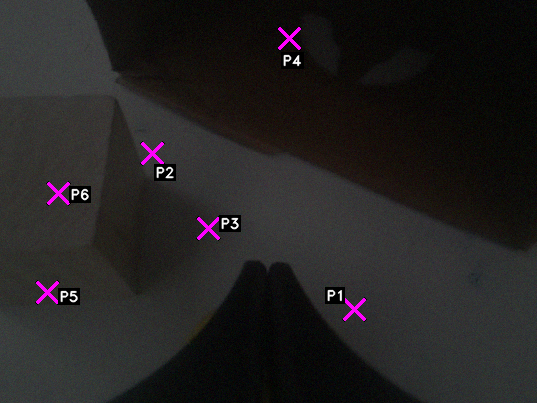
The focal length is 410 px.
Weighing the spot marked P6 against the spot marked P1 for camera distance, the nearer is the spot marked P6.
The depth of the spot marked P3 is 20 centimeters.
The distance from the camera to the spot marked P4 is 26 centimeters.
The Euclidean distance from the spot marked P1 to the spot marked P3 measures 8 centimeters.
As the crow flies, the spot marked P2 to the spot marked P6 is 8 centimeters.
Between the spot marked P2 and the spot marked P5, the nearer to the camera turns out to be the spot marked P5.
